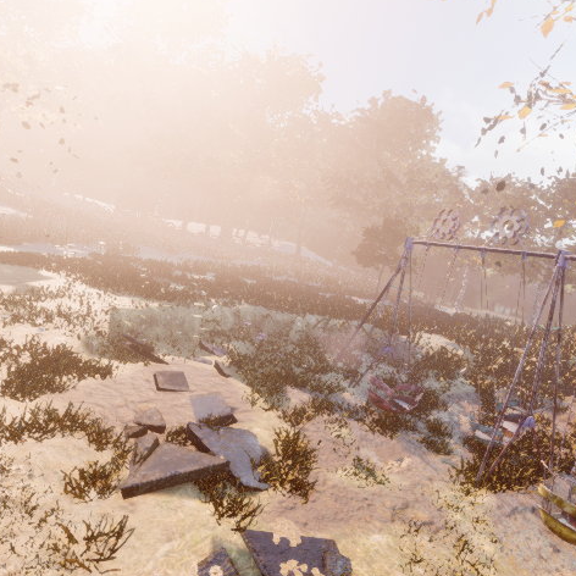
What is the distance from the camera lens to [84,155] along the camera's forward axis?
61.1 m

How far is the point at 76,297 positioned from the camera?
17.9 meters

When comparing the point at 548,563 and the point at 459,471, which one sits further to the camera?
the point at 459,471

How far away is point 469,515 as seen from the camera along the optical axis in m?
8.80

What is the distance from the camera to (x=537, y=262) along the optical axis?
40089 mm

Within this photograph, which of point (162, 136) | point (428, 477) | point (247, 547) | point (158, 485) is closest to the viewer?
point (247, 547)

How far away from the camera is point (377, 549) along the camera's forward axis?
7307 mm

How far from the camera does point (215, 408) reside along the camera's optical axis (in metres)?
11.4

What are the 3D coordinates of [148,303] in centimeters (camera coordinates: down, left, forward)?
(63, 651, 1862)

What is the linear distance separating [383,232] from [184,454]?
34.3 metres

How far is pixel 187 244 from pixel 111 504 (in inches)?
2087

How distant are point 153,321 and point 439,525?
1325 centimetres

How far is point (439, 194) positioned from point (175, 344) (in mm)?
47002

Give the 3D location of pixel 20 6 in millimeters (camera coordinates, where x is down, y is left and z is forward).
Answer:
(-33428, 31676, 44526)

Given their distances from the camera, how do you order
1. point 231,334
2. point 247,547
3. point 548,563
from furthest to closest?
1. point 231,334
2. point 548,563
3. point 247,547

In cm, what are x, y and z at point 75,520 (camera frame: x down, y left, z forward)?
(364, 335, 662)

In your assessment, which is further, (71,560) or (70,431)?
(70,431)

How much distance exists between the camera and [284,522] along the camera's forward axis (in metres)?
7.49

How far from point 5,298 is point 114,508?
526 inches

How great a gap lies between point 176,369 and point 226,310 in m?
7.34

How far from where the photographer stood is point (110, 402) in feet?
35.0

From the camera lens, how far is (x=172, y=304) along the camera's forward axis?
19.4 m

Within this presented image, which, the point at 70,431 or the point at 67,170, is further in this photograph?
the point at 67,170
